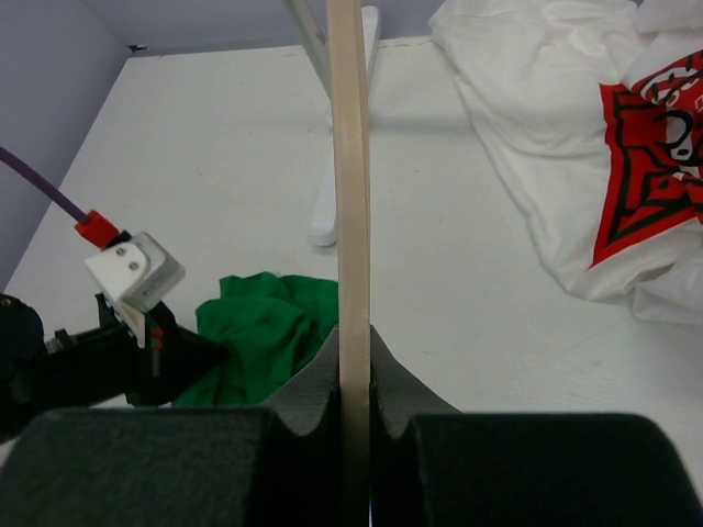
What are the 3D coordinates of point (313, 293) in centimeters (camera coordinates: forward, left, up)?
(47.8, 5.1, -2.6)

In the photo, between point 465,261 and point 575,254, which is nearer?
point 575,254

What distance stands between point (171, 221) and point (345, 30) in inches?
23.33

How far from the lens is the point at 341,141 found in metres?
0.096

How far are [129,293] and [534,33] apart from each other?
1.696 ft

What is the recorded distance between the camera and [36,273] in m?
0.684

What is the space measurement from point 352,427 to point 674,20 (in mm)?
524

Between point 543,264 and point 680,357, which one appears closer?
point 680,357

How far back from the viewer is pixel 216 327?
18.22 inches

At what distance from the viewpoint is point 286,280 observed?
0.506m

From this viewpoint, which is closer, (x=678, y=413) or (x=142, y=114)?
(x=678, y=413)

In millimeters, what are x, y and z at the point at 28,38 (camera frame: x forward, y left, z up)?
(717, 557, 388)

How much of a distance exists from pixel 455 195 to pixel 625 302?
20.2 centimetres

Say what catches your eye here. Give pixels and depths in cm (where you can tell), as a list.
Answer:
- hanger (352,165)
- t-shirt (264,324): 44.8 cm
- white shirt (549,121): 46.5 cm

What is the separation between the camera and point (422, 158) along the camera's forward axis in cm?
52.2

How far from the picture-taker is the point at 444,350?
1.411ft

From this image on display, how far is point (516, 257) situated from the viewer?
0.440 meters

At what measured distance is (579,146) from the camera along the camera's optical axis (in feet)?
1.442
